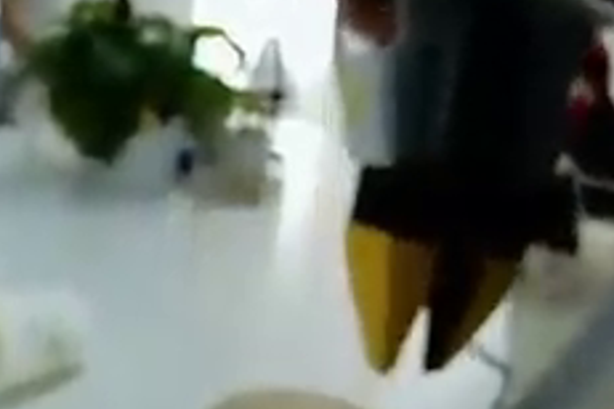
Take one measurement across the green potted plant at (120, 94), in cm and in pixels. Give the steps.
True size ≈ 25.5 cm
Edge pixels: (70, 142), (192, 28)
Size in the image = sqrt((192 - 70)^2 + (142 - 28)^2) = 167 px
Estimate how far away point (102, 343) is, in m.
0.427
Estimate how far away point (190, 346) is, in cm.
44.0
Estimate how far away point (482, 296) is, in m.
0.169
